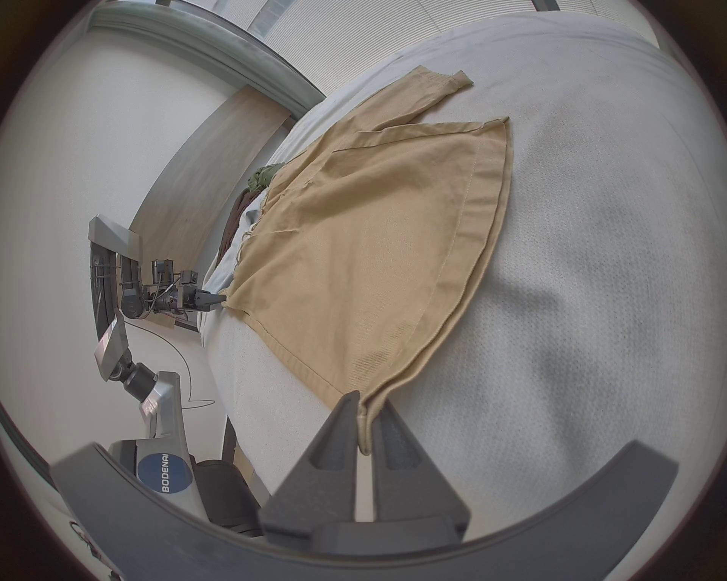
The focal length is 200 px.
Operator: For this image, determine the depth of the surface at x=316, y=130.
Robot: 50.9 cm
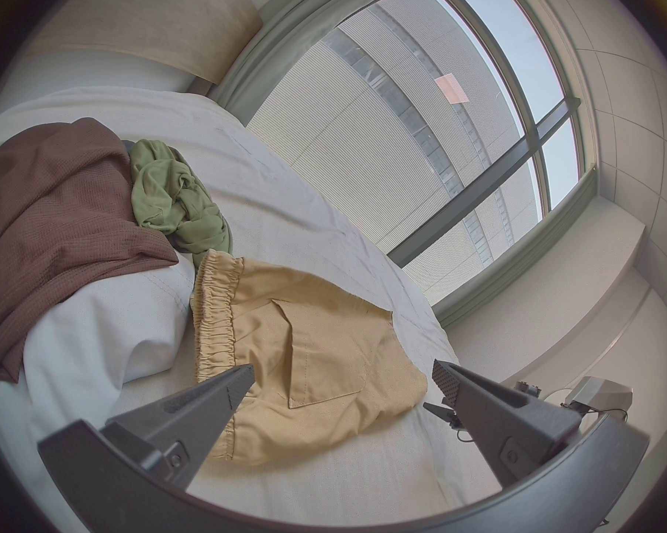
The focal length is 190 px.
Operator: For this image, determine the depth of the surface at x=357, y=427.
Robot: 18.2 cm
